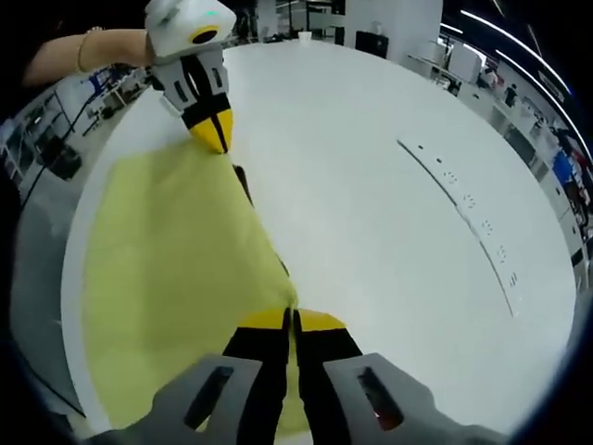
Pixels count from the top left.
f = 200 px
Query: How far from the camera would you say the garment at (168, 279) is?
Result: about 0.13 m
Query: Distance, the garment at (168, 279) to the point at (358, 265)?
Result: about 0.15 m
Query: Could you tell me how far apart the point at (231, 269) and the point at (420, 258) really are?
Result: about 0.16 m
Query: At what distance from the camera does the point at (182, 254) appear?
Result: about 0.14 m
